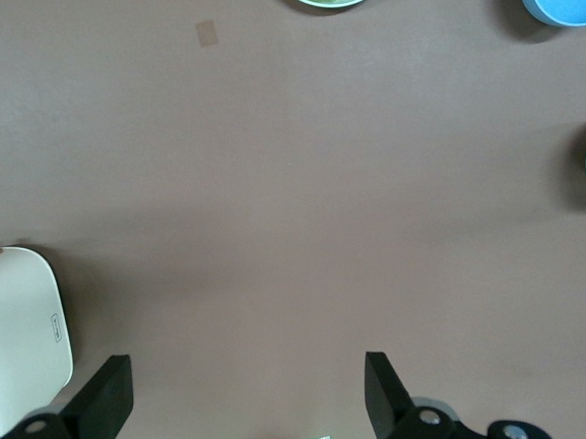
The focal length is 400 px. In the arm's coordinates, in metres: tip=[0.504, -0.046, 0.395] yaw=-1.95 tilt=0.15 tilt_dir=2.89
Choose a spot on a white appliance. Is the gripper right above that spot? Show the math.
White appliance: at (6, 324)
Where the gripper would land: (262, 190)
Error right in the image ≈ -0.305 m
Error up in the image ≈ -0.130 m
Image right, in the arm's axes = (cos(yaw), sin(yaw)) = (cos(-1.95), sin(-1.95)) = (-0.370, -0.929)
Image up, in the arm's axes = (-sin(yaw), cos(yaw)) = (0.929, -0.370)
Move = error right * image right + error up * image up = -0.305 * (-0.370, -0.929) + (-0.130) * (0.929, -0.370) = (-0.008, 0.331) m
Target = tip + move = (0.504, -0.046) + (-0.008, 0.331) = (0.496, 0.285) m
Distance to move = sqrt((-0.008)^2 + 0.331^2) = 0.331 m
Lined up (within 0.02 m)? 0.331 >= 0.02, so no
